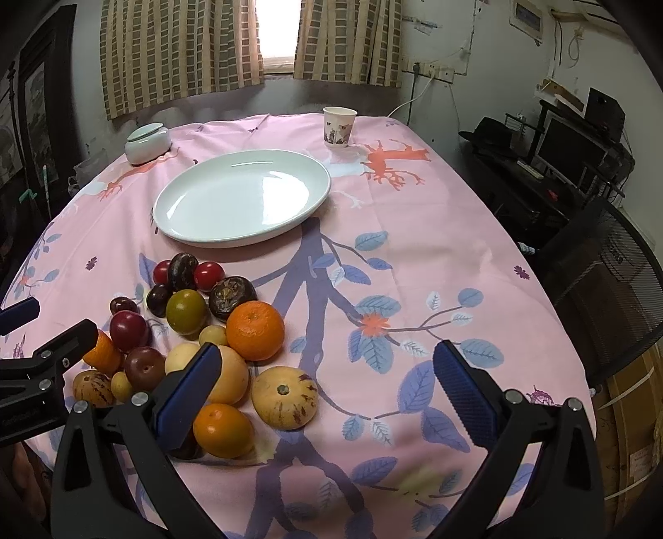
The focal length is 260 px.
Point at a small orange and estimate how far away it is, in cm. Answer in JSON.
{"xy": [254, 328], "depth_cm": 17.5}
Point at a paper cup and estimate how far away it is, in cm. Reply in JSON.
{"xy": [339, 118], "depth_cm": 45.0}
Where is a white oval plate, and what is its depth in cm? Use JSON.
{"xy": [238, 199], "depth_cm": 34.3}
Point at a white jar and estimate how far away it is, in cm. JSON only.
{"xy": [150, 141], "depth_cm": 46.3}
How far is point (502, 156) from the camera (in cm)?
85.1
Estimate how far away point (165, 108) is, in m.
0.919
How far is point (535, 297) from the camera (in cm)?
23.0
